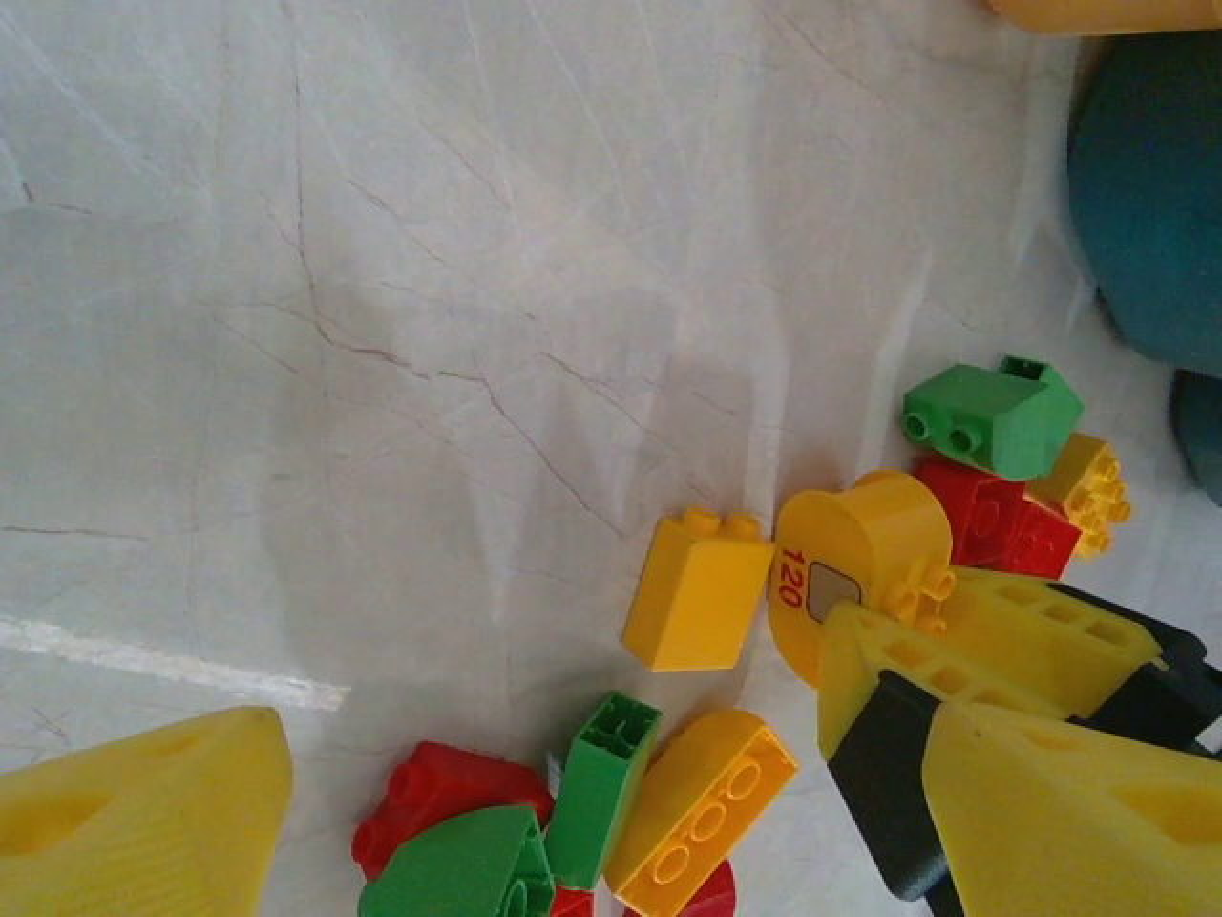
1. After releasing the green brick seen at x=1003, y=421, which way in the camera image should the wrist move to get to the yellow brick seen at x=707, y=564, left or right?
left
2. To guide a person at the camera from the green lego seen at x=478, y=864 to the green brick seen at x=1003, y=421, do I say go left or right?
right
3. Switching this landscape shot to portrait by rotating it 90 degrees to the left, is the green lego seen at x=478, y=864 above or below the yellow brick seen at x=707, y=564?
below
